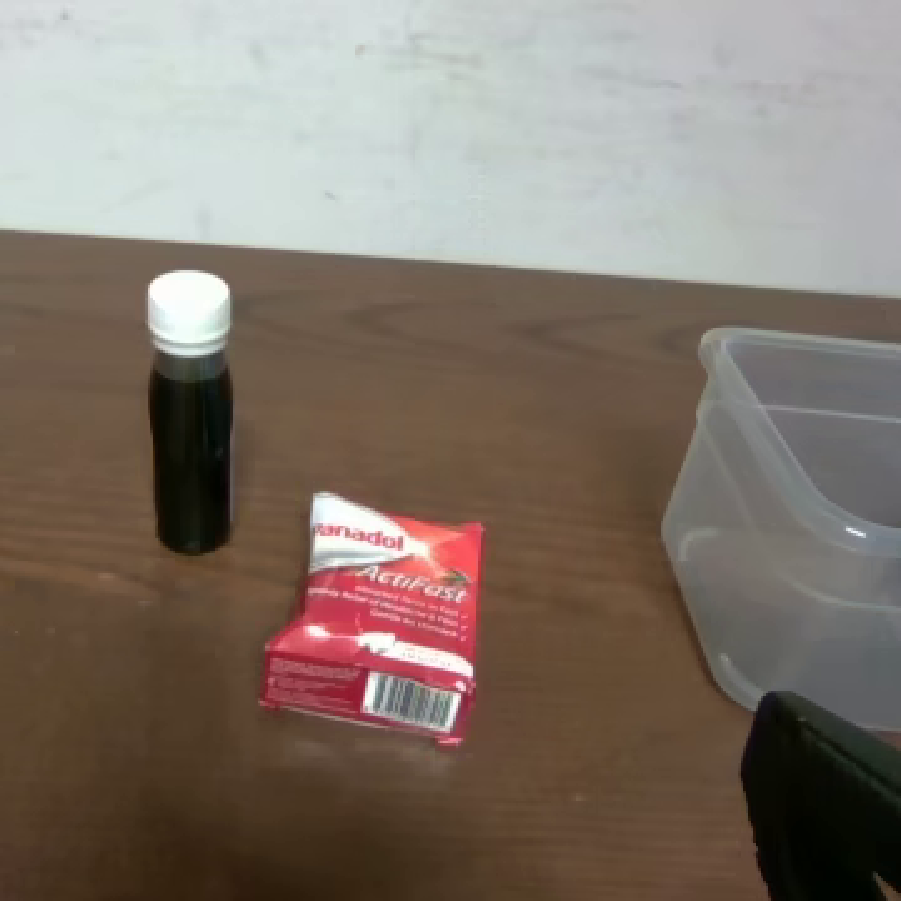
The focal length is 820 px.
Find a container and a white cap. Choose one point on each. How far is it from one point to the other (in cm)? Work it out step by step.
Container: pixel (854, 429), depth ≈ 33.4 cm
White cap: pixel (188, 296), depth ≈ 28.9 cm
Difference across the image ≈ 27.1 cm
Depth difference = 33.4 - 28.9 = 4.5 cm
Distance = sqrt(difference across the image^2 + depth difference^2) = sqrt(27.1^2 + 4.5^2) = 27.5 cm
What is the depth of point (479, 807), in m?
0.263
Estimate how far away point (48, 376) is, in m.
0.429
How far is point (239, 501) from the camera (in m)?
0.367
